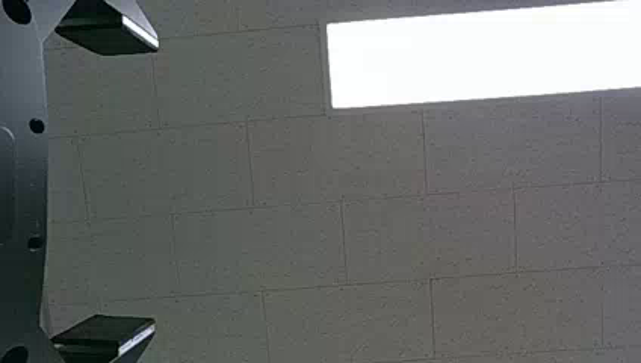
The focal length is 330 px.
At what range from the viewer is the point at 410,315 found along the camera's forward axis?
45.56 inches

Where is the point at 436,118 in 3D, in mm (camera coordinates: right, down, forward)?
(392, -220, 1100)

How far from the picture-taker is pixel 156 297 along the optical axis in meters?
1.162

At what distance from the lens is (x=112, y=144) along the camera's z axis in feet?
3.674

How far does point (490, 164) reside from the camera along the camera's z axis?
1.110m

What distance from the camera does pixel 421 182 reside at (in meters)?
1.119

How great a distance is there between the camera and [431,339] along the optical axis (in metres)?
1.163

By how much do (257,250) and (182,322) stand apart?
38.7 cm

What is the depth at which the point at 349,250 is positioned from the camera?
44.91 inches

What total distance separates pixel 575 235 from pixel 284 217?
3.325ft

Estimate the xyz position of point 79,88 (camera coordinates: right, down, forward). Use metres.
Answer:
(-0.823, -0.326, 1.106)

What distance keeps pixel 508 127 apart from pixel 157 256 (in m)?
1.294

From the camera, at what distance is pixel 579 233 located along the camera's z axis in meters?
1.127

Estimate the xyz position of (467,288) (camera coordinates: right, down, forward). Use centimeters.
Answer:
(52.2, 36.8, 114.7)

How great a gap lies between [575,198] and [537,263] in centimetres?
25.9

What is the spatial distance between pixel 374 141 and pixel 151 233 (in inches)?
33.05

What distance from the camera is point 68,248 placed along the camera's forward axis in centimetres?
115.1

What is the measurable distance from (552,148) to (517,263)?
41.4 centimetres

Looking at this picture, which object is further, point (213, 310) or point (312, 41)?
point (213, 310)
